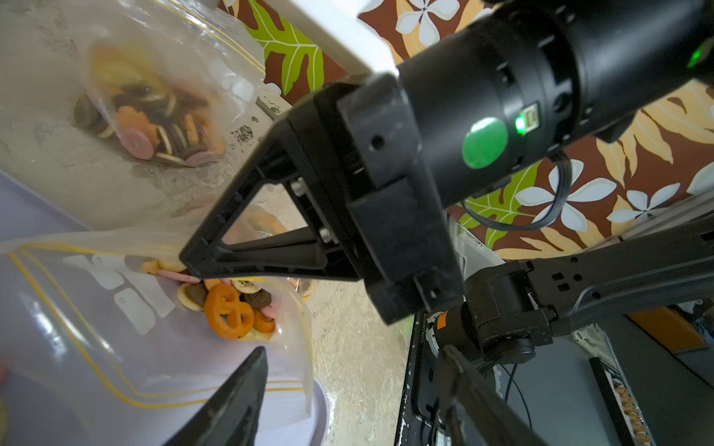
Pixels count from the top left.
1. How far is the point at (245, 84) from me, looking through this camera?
0.272 m.
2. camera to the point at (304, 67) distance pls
0.517 m.
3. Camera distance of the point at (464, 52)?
0.082 m.
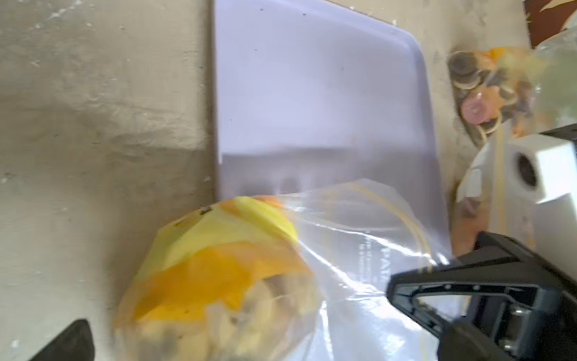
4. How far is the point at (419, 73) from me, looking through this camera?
0.414 m.
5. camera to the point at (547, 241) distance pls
0.234 m.
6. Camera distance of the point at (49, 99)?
0.192 m.
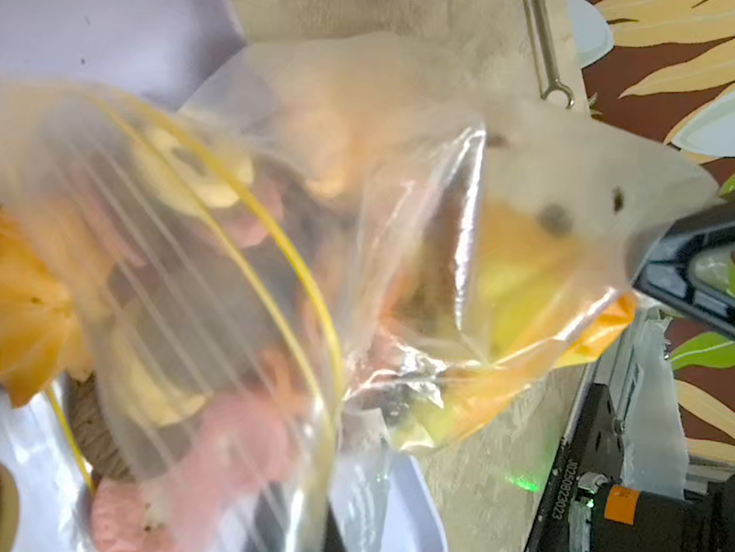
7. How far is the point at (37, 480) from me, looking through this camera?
0.122 m.
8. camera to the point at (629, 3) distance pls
0.494 m.
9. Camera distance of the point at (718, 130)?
0.517 m.
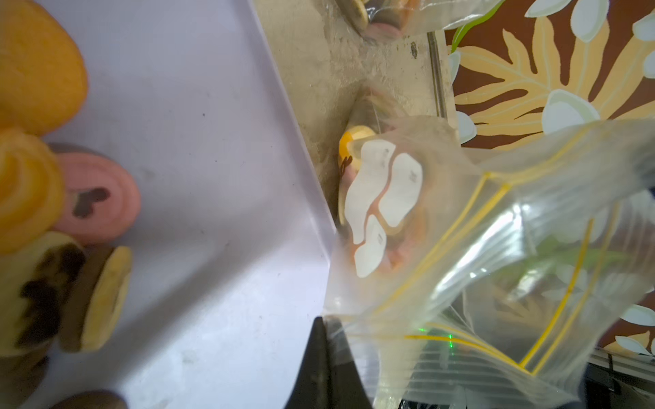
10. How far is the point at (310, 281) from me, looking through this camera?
0.160 m.
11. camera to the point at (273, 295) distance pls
0.140 m.
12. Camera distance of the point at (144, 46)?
0.097 m.
